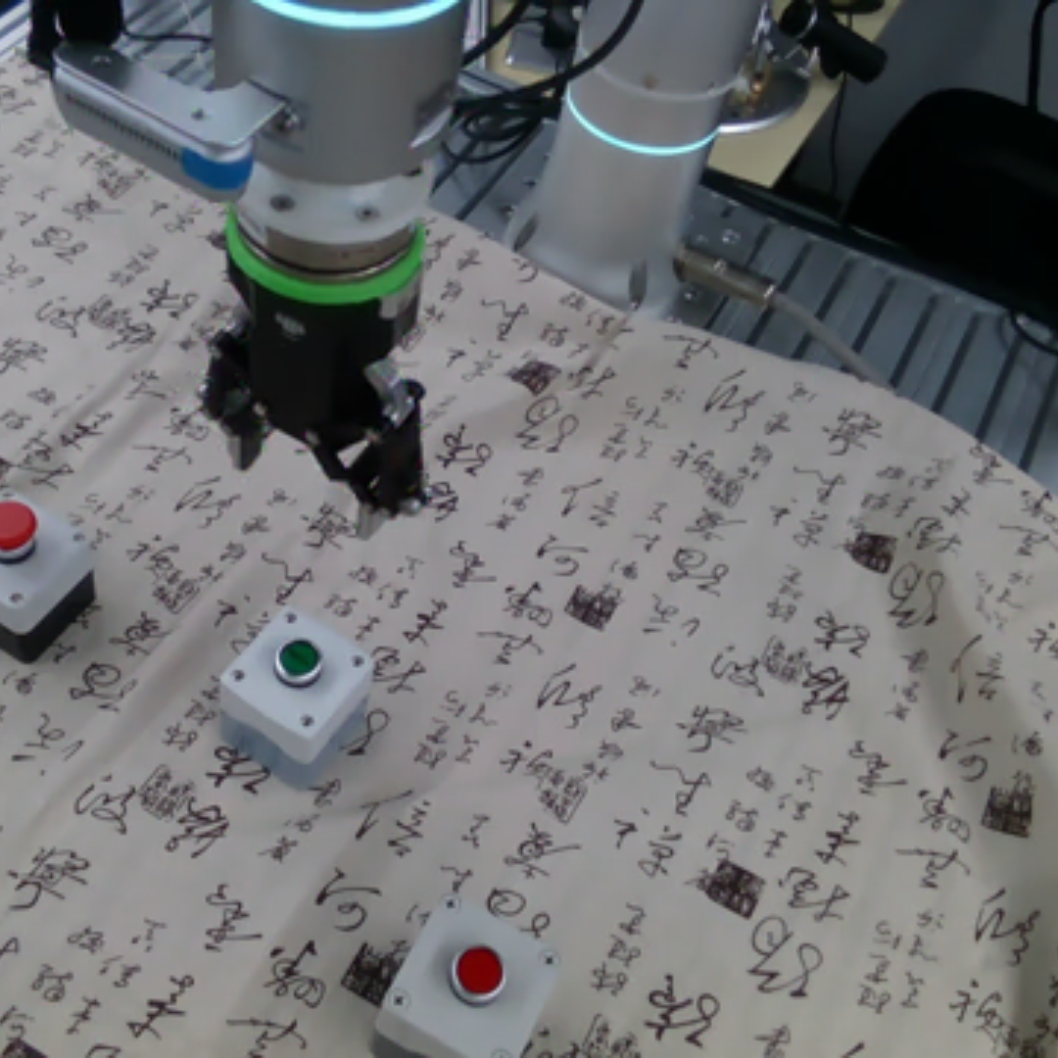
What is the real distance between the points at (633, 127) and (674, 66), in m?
0.06
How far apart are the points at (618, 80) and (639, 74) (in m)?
0.02
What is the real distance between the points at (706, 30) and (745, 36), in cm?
4.2
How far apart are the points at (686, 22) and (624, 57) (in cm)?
5.3
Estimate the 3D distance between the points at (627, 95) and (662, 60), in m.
0.04
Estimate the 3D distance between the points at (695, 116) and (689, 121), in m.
0.006
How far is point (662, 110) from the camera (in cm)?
98.9
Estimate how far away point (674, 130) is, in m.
1.00
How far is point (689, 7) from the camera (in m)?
0.93
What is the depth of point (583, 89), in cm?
101.9
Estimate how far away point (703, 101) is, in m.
0.99
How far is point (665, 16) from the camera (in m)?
0.94
